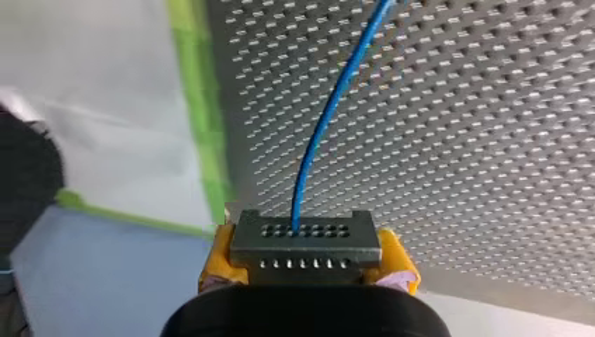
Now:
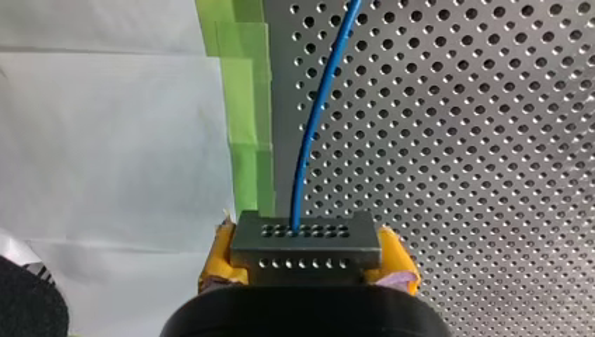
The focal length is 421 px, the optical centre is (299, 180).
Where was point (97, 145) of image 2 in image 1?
[72, 15]
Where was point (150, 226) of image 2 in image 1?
[121, 100]
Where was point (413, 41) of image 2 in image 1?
out of view
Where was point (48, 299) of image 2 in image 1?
[48, 154]
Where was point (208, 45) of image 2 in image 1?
out of view
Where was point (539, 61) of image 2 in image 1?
out of view
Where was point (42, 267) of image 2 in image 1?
[45, 126]
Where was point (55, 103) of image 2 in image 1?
out of view
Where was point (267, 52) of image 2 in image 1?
out of view
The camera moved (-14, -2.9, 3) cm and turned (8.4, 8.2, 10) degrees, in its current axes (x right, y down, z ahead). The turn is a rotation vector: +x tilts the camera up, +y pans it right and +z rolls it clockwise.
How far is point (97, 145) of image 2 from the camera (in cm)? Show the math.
Same point in image 1: (72, 15)
Lens distortion: small
Without the rotation = (72, 15) rotated by (-8.4, -8.2, -10) degrees = (-23, 119)
Disparity in x = -23 - 97 = -120 px
Pixels from centre = -23 - 299 = -322 px
Depth = (focal length * move right - pixels from centre * move ahead) / disparity = (421 * (-14) - (-322) * 3) / (-120) = (-5894 - (-966)) / (-120) = -4928 / (-120) = 41.1 cm
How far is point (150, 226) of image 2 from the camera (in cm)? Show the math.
Same point in image 1: (121, 100)
Lens distortion: small
Without the rotation = (121, 100) rotated by (-8.4, -8.2, -10) degrees = (41, 198)
Disparity in x = 41 - 150 = -109 px
Pixels from centre = 41 - 299 = -258 px
Depth = (focal length * move right - pixels from centre * move ahead) / disparity = (421 * (-14) - (-258) * 3) / (-109) = (-5894 - (-774)) / (-109) = -5120 / (-109) = 47.0 cm
